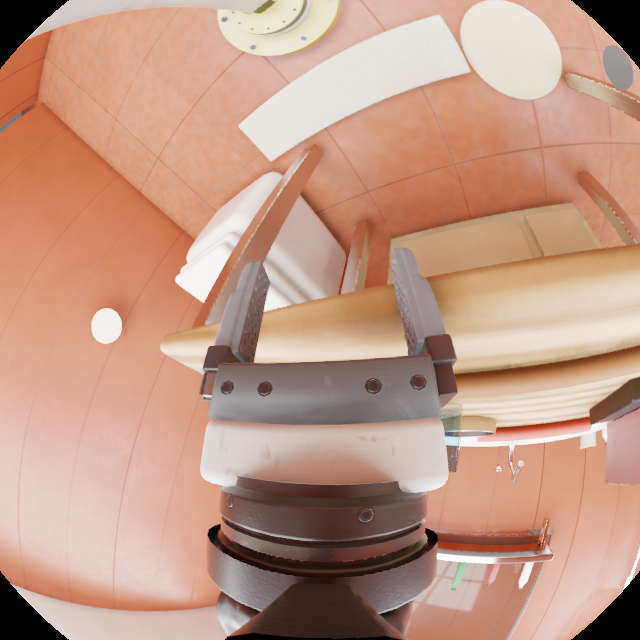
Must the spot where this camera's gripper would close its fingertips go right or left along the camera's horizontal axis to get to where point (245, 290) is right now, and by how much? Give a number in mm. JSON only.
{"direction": "left", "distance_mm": 39}

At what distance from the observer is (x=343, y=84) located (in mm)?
485

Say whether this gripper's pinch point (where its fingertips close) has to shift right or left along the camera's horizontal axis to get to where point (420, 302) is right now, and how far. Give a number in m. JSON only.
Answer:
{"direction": "right", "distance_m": 0.036}

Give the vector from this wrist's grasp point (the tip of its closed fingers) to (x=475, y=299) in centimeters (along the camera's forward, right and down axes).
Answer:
(-2.9, 6.8, 2.0)

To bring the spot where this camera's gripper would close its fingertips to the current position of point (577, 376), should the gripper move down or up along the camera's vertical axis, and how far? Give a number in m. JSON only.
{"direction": "down", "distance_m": 0.064}

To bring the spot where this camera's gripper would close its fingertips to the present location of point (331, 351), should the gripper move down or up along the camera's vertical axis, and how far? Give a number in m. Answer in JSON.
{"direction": "down", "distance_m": 0.050}

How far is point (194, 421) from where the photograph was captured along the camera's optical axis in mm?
1161

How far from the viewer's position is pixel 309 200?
94.1cm

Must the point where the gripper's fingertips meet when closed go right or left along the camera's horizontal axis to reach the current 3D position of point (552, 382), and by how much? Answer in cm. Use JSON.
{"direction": "right", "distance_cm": 14.0}

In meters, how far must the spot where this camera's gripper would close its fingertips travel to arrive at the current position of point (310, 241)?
0.814

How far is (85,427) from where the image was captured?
67.4 cm

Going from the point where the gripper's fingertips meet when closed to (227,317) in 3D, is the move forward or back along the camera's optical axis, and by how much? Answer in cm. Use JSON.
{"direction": "back", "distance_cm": 2.4}

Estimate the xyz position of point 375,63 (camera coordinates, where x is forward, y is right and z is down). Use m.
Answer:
(0.403, 0.156, -0.721)

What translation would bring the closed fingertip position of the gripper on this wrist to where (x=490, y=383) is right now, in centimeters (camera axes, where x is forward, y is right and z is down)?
(0.0, 10.5, 7.0)

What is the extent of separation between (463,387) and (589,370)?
0.302ft

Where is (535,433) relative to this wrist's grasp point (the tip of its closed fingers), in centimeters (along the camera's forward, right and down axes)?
(13.0, 34.5, 21.3)

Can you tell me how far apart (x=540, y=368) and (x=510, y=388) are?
25 millimetres

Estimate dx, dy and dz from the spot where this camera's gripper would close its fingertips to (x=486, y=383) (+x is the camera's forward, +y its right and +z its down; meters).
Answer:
(0.002, 0.103, 0.070)

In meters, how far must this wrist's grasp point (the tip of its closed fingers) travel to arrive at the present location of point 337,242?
1.000
